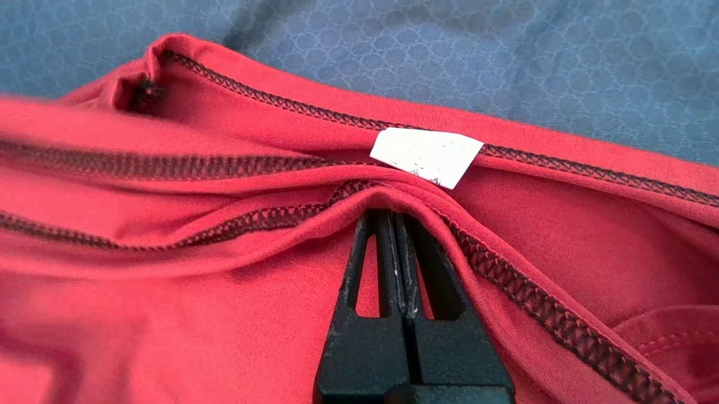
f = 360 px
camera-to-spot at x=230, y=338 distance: 12.0 cm
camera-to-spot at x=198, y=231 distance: 11.8 cm
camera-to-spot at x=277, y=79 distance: 12.3 cm
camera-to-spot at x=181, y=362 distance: 12.4 cm
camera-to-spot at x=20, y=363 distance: 12.8 cm
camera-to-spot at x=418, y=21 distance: 12.8 cm
